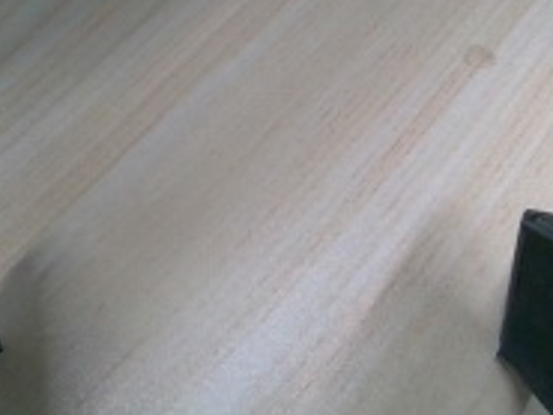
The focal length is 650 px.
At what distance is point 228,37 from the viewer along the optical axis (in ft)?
0.432

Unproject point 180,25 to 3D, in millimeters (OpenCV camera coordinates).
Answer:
(-20, -38, 132)

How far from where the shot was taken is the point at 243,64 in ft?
0.422

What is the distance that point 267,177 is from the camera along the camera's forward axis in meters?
0.117

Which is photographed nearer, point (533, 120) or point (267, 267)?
point (267, 267)

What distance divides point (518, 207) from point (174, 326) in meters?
0.064

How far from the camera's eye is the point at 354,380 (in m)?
0.102

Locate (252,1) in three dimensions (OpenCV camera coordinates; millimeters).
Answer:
(-5, -44, 137)

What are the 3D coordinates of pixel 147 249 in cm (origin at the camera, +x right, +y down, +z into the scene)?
(-2.2, 0.7, 10.7)

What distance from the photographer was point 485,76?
0.135 metres

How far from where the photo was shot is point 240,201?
11.4 centimetres

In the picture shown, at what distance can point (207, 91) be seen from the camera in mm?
125

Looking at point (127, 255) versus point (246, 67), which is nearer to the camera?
point (127, 255)

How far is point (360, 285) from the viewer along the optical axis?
109 mm

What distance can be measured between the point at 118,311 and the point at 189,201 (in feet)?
0.077

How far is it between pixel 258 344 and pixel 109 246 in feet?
0.097

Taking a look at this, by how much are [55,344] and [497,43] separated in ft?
0.345

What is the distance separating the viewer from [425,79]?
5.22 inches

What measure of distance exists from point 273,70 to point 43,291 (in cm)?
6.1

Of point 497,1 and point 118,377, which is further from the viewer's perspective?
point 497,1

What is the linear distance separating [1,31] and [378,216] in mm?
83
